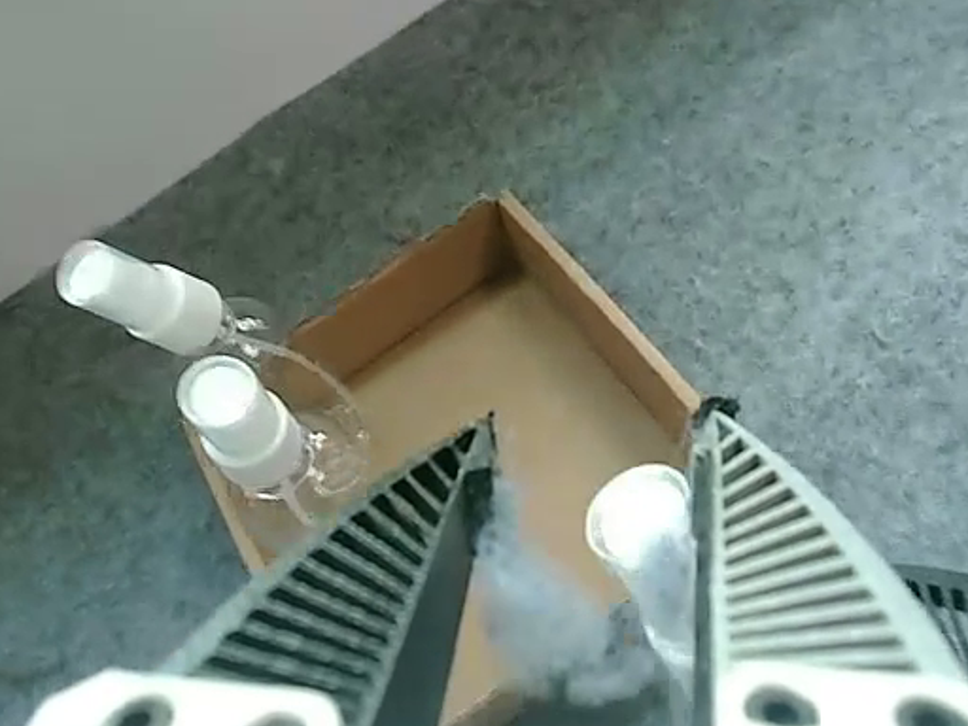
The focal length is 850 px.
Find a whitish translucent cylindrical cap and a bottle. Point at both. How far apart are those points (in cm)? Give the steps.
Whitish translucent cylindrical cap: at (163, 305), depth ~ 23.2 cm
Bottle: at (288, 458), depth ~ 22.2 cm
Gap in the image plane ~ 5.4 cm
Depth gap = 23.2 - 22.2 = 1.0 cm
Total distance = sqrt(gap in the image plane**2 + depth gap**2) = sqrt(5.4**2 + 1.0**2) = 5.5 cm
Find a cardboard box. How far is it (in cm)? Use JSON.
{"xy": [483, 320], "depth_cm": 36.2}
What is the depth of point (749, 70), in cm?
40.0
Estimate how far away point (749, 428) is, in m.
0.31
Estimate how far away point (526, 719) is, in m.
0.28
